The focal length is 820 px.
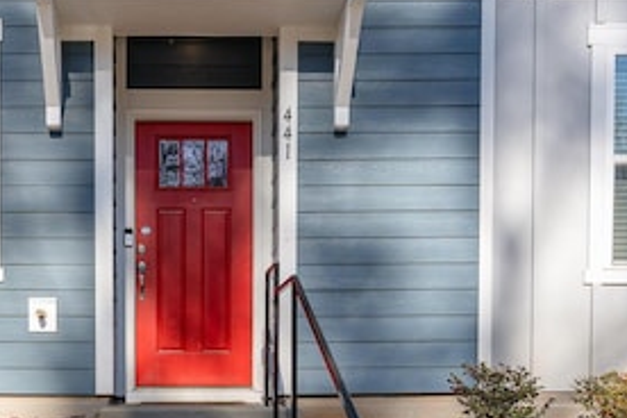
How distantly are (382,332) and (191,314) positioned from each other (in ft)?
4.14

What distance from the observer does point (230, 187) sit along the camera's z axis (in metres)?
5.59

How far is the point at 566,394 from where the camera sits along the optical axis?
5487mm

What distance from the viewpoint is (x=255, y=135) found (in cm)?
565

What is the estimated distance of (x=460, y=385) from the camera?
5.17 meters

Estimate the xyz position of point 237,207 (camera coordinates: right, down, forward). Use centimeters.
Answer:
(-53, 0, 558)

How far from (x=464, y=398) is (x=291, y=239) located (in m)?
1.44

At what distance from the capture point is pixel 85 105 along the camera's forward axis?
527 centimetres

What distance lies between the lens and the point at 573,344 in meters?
5.54

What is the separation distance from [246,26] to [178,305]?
188cm

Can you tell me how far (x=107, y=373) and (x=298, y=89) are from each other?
7.27 feet

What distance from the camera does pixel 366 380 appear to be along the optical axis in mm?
5350

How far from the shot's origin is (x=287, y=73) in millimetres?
5453

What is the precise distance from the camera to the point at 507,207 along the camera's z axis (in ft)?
18.3

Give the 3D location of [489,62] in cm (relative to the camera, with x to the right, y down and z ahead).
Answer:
(109, -92, 561)

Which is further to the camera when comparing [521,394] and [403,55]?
[403,55]

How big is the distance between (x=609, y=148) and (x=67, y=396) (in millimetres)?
3832

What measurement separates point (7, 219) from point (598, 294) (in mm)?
3839

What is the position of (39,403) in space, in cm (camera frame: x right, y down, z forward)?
(-177, 125, 505)
